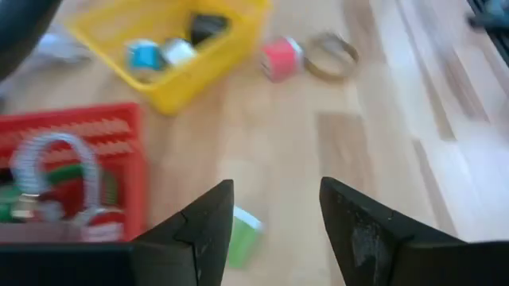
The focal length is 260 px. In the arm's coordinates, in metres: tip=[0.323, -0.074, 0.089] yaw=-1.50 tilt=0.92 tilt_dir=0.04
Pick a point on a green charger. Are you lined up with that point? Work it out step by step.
Green charger: pixel (241, 233)
Spot straight below the gripper: (266, 242)
Offset right in the image ≈ -0.018 m
Offset up in the image ≈ -0.001 m
Image right, in the arm's axes = (cos(yaw), sin(yaw)) = (cos(-1.50), sin(-1.50)) = (0.071, -0.997)
Image up, in the arm's axes = (-sin(yaw), cos(yaw)) = (0.997, 0.071)
Move = offset right · image right + offset up · image up = -0.018 · (0.071, -0.997) + (-0.001) · (0.997, 0.071) = (-0.002, 0.018) m
New position = tip + move = (0.323, -0.074) + (-0.002, 0.018) = (0.321, -0.056) m
Length of the move = √((-0.002)² + 0.018²) = 0.018 m
Lined up (within 0.02 m)? 0.018 < 0.02, so yes
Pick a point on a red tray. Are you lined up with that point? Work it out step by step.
Red tray: pixel (87, 130)
Spot straight below the gripper: (266, 242)
Offset right in the image ≈ -0.133 m
Offset up in the image ≈ 0.068 m
Image right, in the arm's axes = (cos(yaw), sin(yaw)) = (cos(-1.50), sin(-1.50)) = (0.071, -0.997)
Image up, in the arm's axes = (-sin(yaw), cos(yaw)) = (0.997, 0.071)
Move = offset right · image right + offset up · image up = -0.133 · (0.071, -0.997) + 0.068 · (0.997, 0.071) = (0.058, 0.137) m
New position = tip + move = (0.323, -0.074) + (0.058, 0.137) = (0.381, 0.063) m
Length of the move = √(0.058² + 0.137²) = 0.149 m
Lined up (within 0.02 m)? 0.149 ≥ 0.02, so no
